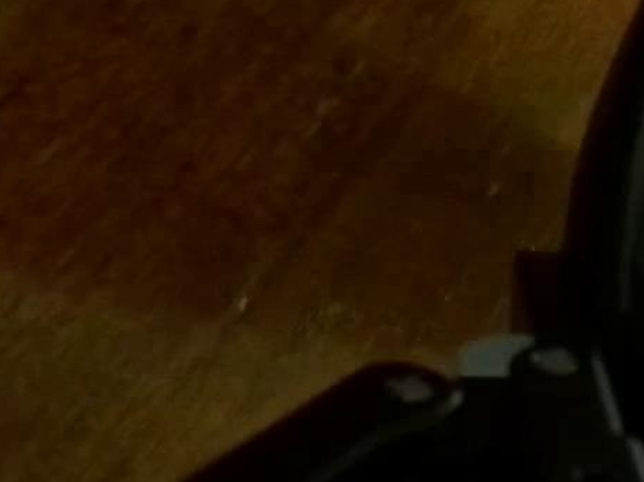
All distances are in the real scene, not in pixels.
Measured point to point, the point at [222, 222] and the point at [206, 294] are 0.6 inches apart.
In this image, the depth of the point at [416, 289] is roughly 10.6 inches.
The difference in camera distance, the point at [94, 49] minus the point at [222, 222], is -1.2 inches.
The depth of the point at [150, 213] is 8.1 inches.
